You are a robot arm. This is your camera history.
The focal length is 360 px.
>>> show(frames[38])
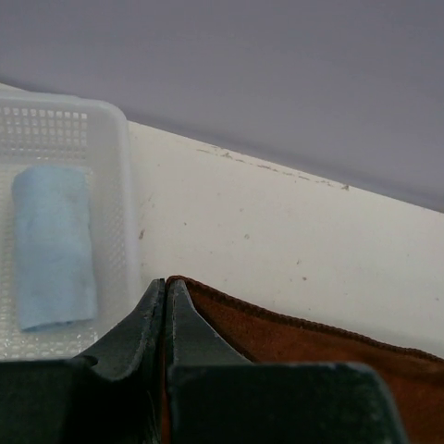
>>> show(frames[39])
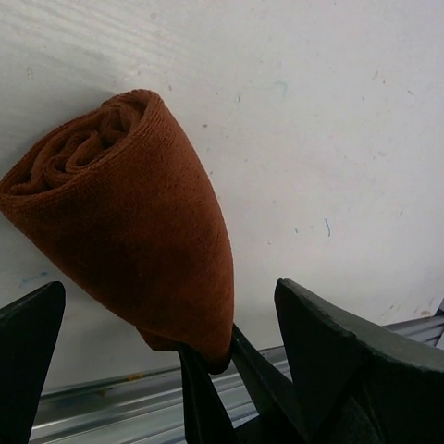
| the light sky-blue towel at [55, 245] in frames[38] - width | 8.4 centimetres |
